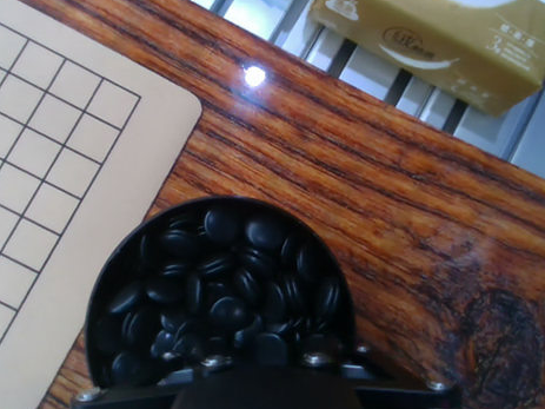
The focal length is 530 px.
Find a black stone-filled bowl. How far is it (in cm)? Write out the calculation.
Pixel: (220, 284)
Edges: (89, 303), (339, 268)
Apparent size = sqrt((339 - 89)^2 + (303 - 268)^2) = 252 px
True size: about 12.1 cm
Depth = focal length * true size / apparent size = 530 * 12.1 / 252 = 25.4 cm
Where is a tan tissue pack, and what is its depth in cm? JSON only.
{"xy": [474, 40], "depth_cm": 28.1}
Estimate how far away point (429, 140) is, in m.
0.328
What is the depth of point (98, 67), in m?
0.311
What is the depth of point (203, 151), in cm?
31.2
